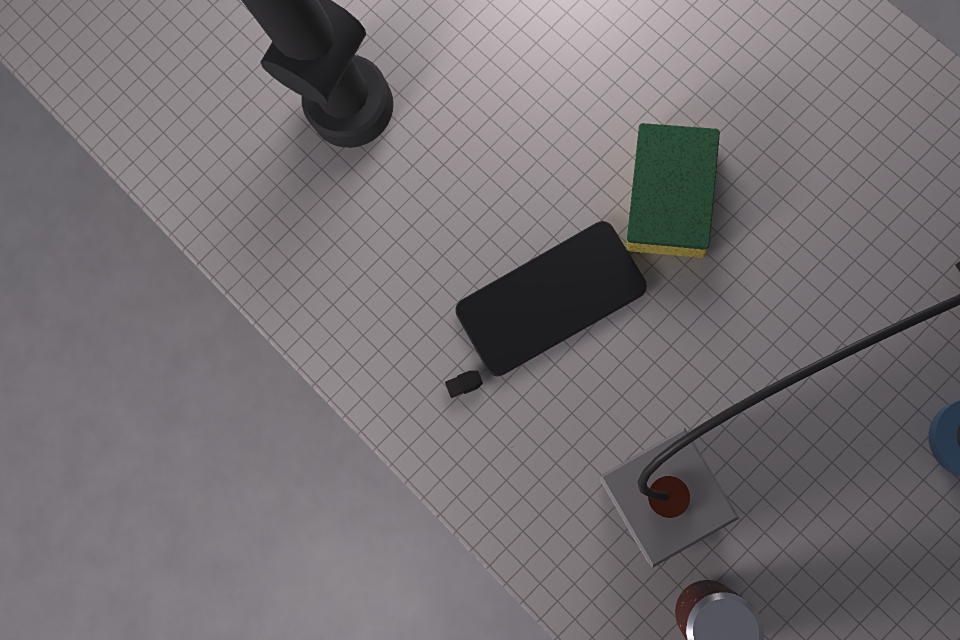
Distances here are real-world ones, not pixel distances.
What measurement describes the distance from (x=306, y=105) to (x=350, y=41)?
0.122m

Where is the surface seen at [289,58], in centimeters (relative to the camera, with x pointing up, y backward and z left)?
(20.4, -80.0, 14.9)

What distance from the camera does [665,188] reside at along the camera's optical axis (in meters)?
0.869

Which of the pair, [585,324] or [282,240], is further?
[282,240]

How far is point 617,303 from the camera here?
885 millimetres

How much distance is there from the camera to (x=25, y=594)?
1.802 meters

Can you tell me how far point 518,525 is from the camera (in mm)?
870

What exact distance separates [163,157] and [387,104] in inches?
8.87

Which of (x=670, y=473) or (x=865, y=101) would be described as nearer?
(x=670, y=473)

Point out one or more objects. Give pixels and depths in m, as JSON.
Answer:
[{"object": "plug", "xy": [464, 383], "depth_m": 0.887}, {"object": "phone", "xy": [550, 298], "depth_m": 0.893}]

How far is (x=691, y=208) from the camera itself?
86.4cm

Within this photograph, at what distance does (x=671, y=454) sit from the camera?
62.7 cm

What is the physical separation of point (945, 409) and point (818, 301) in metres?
0.132

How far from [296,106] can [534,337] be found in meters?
0.318

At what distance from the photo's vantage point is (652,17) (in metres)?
0.937

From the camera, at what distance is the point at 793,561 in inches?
32.97

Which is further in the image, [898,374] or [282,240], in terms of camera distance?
[282,240]

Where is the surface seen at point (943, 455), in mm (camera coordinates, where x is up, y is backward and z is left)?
(-108, -820, -371)
